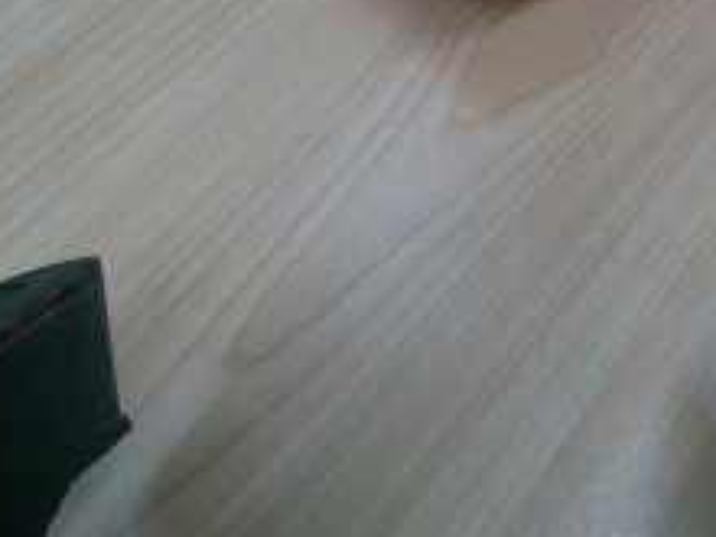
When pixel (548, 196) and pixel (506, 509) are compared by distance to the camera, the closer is pixel (506, 509).
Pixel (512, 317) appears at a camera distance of four inches.
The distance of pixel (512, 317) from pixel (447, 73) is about two inches.
